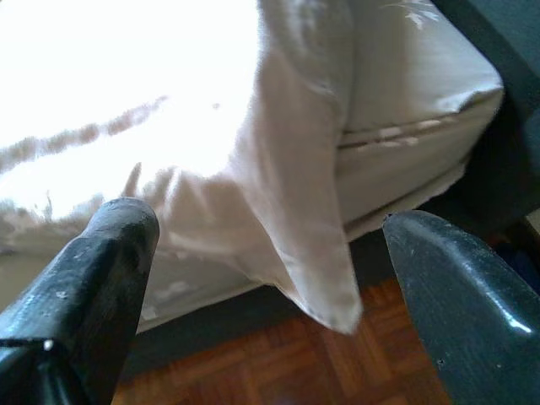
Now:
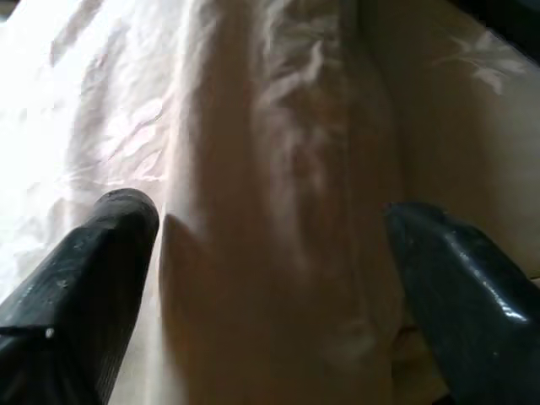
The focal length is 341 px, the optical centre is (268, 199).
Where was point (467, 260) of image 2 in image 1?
on the gripper
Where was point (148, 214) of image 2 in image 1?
on the gripper
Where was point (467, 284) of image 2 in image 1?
on the gripper
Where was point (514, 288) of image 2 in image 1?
on the gripper
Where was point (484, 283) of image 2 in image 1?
on the gripper
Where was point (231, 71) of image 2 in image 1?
out of view
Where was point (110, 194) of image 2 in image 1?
on the gripper
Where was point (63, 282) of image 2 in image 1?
on the gripper
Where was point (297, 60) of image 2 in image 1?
out of view
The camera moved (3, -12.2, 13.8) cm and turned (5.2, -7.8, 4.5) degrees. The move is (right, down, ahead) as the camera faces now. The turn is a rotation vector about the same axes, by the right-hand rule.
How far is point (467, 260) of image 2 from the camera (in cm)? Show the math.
Same point in image 1: it moves with the camera, so can't triangulate
Estimated depth ≈ 6.5 cm
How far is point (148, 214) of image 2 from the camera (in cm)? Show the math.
Same point in image 1: it moves with the camera, so can't triangulate
Estimated depth ≈ 9.6 cm
